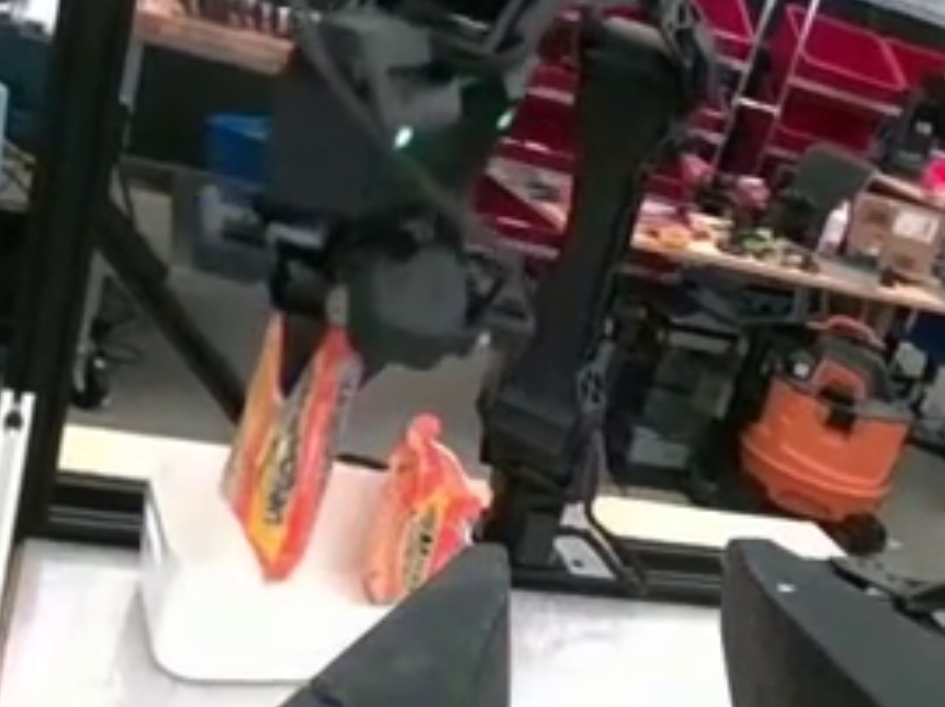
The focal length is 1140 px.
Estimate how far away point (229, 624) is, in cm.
64.7
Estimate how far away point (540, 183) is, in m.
3.65
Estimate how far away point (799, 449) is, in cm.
327.6
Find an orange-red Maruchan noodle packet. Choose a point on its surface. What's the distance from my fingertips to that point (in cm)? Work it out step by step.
Where the fingertips would meet: at (613, 586), depth ≈ 10.9 cm
Orange-red Maruchan noodle packet: at (292, 421), depth ≈ 58.8 cm
Ahead = object depth − fingertip depth = 58.8 − 10.9 = 47.9 cm
Right of the fingertips ≈ -12.0 cm
Down from the fingertips ≈ -0.4 cm
Total distance = √(ahead² + right² + down²) = √(47.9² + (-12.0)² + (-0.4)²) = 49.4 cm
